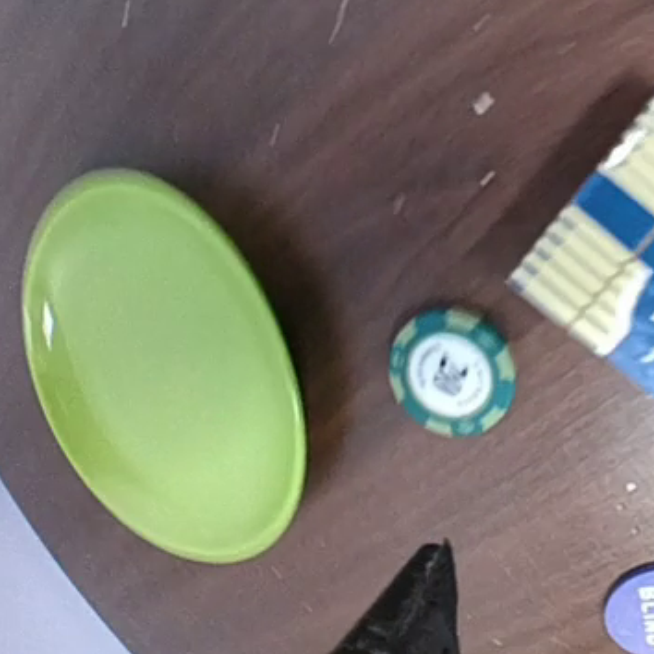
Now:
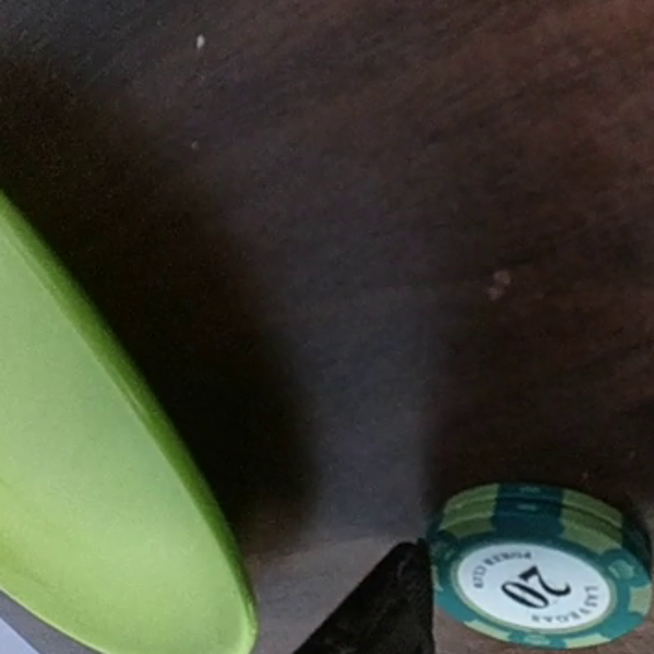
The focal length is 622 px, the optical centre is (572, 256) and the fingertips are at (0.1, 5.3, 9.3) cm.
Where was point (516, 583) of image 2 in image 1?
[439, 375]
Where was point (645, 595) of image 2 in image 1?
[506, 359]
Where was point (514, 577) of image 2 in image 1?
[437, 368]
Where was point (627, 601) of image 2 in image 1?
[498, 368]
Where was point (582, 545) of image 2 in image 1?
[459, 325]
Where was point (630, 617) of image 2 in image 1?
[506, 385]
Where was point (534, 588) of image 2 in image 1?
[449, 375]
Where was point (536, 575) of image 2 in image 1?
[447, 362]
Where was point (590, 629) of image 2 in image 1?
[489, 404]
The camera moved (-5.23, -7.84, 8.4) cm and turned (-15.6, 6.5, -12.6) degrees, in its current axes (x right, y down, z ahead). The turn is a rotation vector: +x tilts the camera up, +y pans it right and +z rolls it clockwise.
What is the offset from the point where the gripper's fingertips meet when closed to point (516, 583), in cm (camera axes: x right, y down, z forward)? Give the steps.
Match in image 1: (439, 375)
Lens distortion: significant, but it mostly cancels in the depth
Corrected for the turn = (439, 375) rotated by (15.6, -6.5, 12.6) degrees = (360, 166)
Parallax in y = 166 - 583 = -417 px
Pixels from centre = 166 - 256 = -90 px
Depth = (focal length * move down - pixels from centre * move ahead) / parallax = (622 * (-7.84) - (-90) * 8.4) / (-417) = (-4876.48 - (-756)) / (-417) = -4120.48 / (-417) = 9.9 cm
Right of the camera ~ -1.0 cm
Down from the camera ~ 5.8 cm
From the fingertips = (right, down, depth) - fingertips = (-1.0, 5.8, 9.9) - (0.1, 5.3, 9.3) = (-1.1, 0.5, 0.6) cm
Would the fingertips close on that exact spot? yes
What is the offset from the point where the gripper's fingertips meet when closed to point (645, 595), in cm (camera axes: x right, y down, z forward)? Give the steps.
Match in image 1: (506, 359)
Lens distortion: too large to triangulate
Estimated depth ~ 9.0 cm
Right of the camera ~ 1.2 cm
Down from the camera ~ 5.5 cm
From the fingertips = (right, down, depth) - fingertips = (1.2, 5.5, 9.0) - (0.1, 5.3, 9.3) = (1.1, 0.2, -0.3) cm
Would the fingertips close on that exact spot? yes
